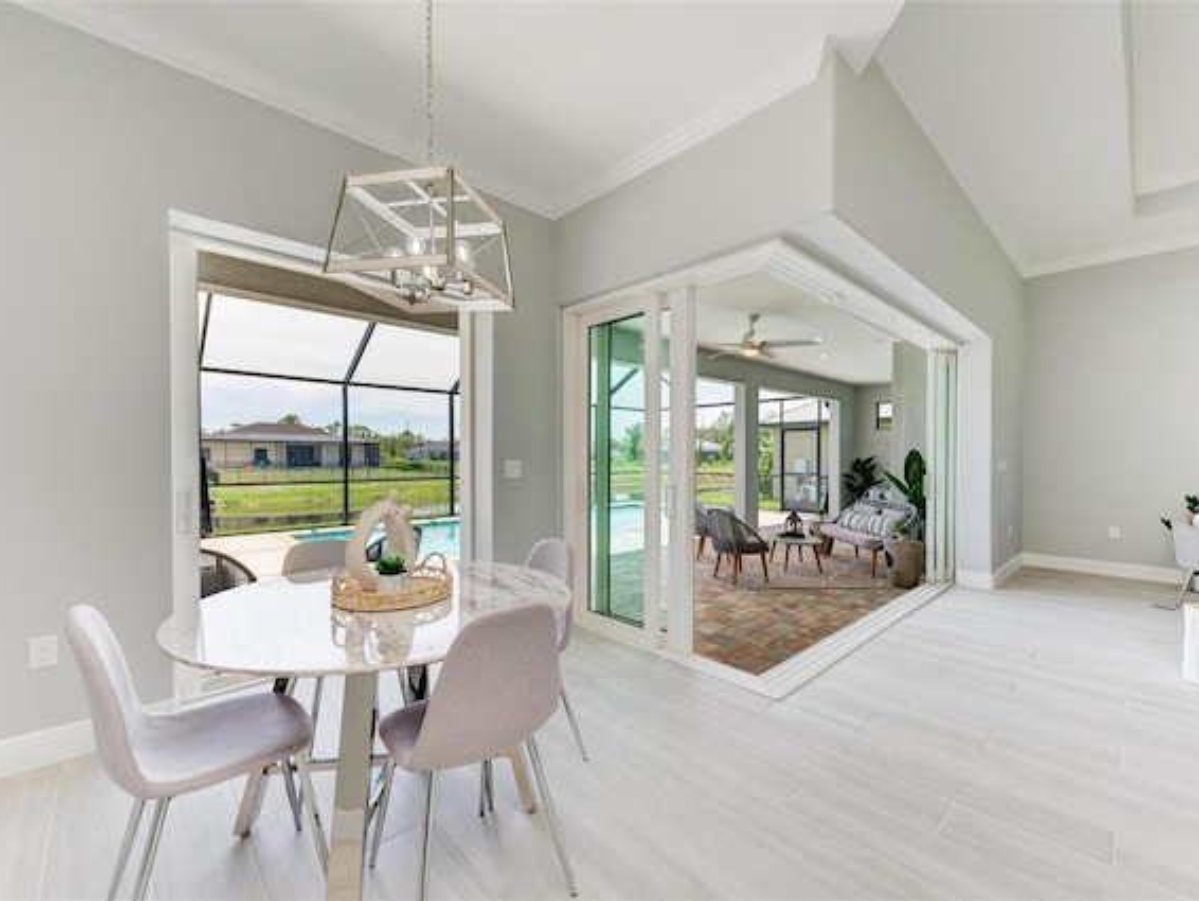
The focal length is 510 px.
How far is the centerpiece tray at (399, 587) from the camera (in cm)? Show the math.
Edge pixels: (331, 601), (453, 574)
True span ≈ 39.8 cm
Span in pixels = √((453 - 331)² + (601 - 574)²) = 125 px
Depth = focal length · true span / span in pixels = 510 · 39.8 / 125 = 162.4 cm
